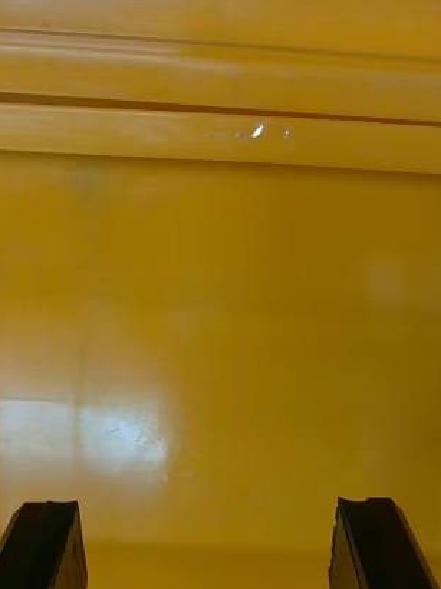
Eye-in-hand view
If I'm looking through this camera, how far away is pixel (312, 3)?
0.219 m from the camera.
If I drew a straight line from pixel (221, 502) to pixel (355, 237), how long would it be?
Just about 0.163 m.
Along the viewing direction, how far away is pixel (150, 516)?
I'd say 0.321 m.
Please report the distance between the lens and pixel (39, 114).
Approximately 0.175 m.
